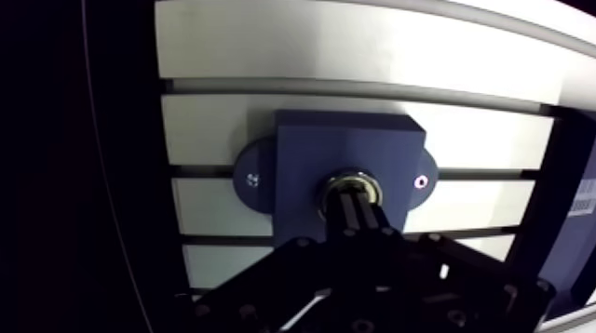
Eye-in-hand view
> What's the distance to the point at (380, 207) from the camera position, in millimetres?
~171 mm
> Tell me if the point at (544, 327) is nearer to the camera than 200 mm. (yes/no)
no
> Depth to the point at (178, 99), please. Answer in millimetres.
~179 mm
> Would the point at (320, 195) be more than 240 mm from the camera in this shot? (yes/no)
no
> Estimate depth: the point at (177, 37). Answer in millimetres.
~163 mm
